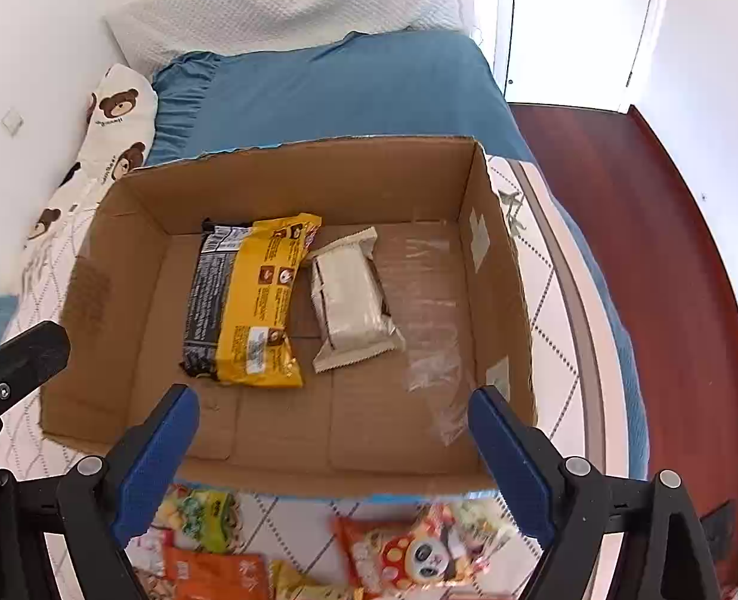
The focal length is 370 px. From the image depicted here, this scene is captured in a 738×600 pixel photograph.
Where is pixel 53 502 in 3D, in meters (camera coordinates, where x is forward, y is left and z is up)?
(0.051, 0.070, -0.049)

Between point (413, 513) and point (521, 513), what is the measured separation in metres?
0.194

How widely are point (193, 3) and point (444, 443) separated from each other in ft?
5.250

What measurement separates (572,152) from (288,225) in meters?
1.626

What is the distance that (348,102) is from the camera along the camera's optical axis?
972 millimetres

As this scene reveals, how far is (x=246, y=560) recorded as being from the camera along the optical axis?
0.759 feet

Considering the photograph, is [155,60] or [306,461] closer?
[306,461]

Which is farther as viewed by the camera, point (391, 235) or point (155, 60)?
point (155, 60)

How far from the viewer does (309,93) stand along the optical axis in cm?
101.5

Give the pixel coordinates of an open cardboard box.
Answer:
[490,270]

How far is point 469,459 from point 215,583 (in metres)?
0.232

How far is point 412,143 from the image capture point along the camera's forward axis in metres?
0.241

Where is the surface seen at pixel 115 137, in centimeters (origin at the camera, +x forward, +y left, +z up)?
(92.1, 82.7, 53.9)

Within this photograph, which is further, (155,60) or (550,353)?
(155,60)

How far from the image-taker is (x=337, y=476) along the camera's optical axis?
249 mm

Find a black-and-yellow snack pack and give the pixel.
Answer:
(247, 300)

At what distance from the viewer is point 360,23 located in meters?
1.122

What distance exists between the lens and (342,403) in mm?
270

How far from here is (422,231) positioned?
317 millimetres

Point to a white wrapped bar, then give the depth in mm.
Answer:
(353,300), 277 mm
